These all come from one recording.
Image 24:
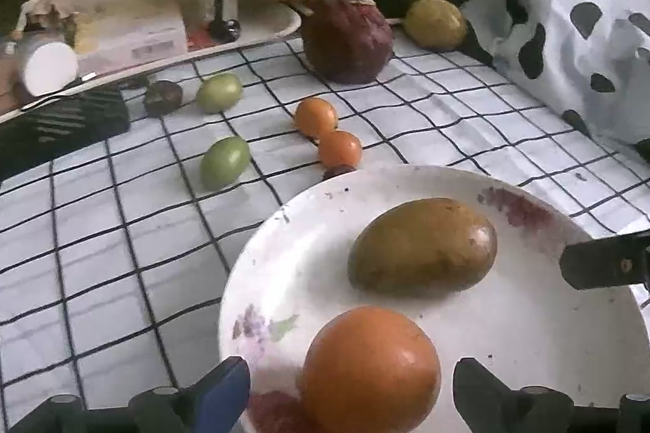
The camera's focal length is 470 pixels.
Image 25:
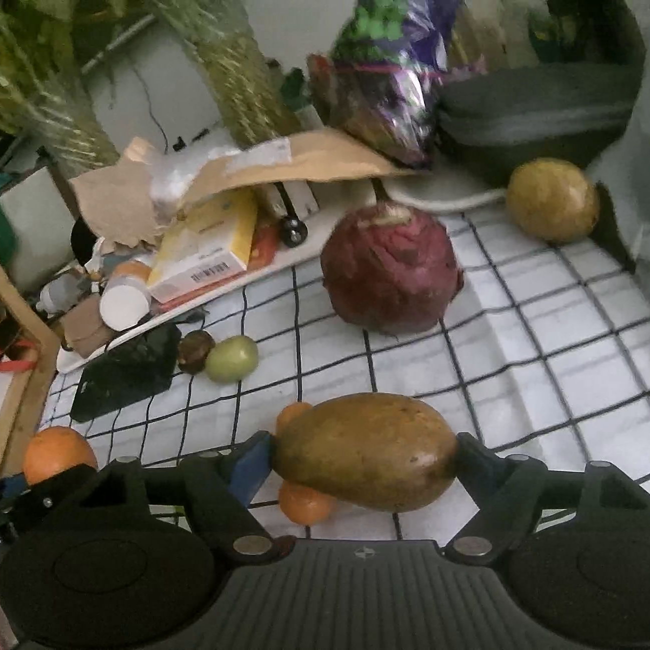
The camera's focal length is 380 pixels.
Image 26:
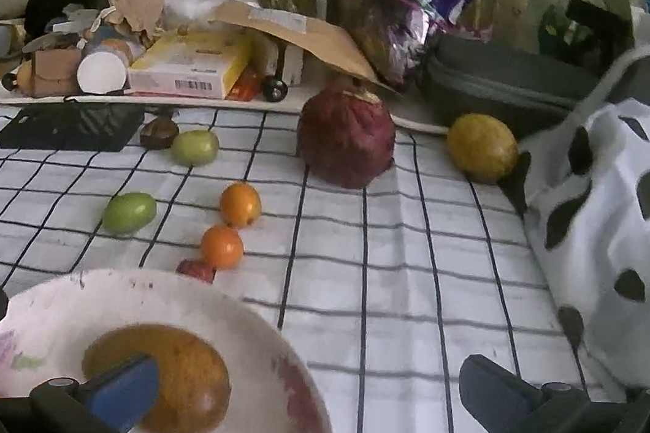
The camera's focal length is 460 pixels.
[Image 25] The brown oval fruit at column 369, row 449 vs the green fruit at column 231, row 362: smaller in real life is the green fruit.
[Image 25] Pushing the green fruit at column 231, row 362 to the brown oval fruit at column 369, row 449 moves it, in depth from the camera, closer
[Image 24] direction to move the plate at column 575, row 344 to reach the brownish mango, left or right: left
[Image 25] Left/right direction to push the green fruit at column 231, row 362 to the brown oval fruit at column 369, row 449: right.
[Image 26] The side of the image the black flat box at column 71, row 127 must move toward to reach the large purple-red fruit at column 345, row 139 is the right.
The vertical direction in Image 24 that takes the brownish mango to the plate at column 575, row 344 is down.
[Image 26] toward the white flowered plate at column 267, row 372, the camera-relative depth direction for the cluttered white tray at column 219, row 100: closer
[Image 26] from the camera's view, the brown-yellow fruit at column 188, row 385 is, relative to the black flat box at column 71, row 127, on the right.
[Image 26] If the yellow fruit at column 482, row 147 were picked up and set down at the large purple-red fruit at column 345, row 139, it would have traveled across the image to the left.
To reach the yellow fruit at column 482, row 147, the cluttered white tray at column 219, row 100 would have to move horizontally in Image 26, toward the right.
